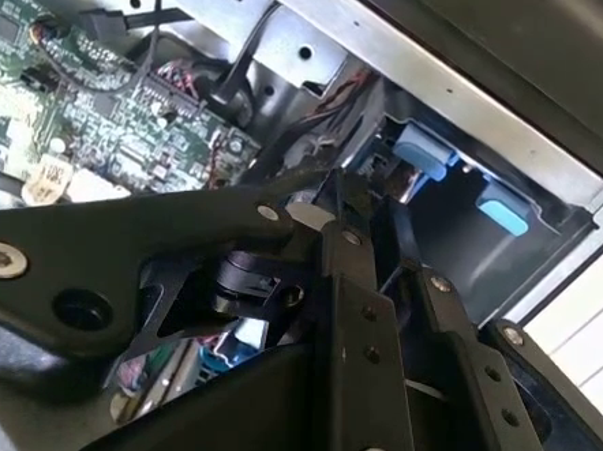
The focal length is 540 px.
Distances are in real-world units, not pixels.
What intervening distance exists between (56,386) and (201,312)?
0.04 metres

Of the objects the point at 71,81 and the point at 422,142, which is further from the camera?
the point at 71,81

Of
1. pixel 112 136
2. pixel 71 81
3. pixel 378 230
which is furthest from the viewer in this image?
pixel 112 136

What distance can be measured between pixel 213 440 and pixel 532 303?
126mm

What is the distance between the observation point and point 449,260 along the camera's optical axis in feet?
0.69

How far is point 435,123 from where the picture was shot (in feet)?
0.51

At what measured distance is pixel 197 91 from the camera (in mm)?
293

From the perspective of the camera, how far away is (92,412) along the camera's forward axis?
0.226ft

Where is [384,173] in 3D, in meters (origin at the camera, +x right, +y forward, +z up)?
(0.025, 0.163, 0.016)

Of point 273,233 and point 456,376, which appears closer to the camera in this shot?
point 456,376

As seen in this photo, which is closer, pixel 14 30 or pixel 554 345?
pixel 14 30

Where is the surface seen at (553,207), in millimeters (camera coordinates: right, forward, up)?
(76, 157, 5)

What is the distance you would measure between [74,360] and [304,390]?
0.03 metres

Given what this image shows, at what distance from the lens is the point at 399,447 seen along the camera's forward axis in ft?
0.22

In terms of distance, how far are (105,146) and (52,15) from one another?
72 millimetres

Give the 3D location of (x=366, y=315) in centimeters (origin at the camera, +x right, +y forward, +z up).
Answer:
(1.1, 9.0, -1.5)

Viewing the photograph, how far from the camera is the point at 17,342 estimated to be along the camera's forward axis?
0.07 meters

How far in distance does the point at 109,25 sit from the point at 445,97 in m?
0.18

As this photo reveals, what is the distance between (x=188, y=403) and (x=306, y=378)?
0.02 meters

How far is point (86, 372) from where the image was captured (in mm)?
67

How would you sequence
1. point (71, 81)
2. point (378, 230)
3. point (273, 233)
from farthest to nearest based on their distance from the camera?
point (71, 81) > point (378, 230) > point (273, 233)

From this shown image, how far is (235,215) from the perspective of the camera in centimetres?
10.7

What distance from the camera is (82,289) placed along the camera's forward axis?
0.07 meters
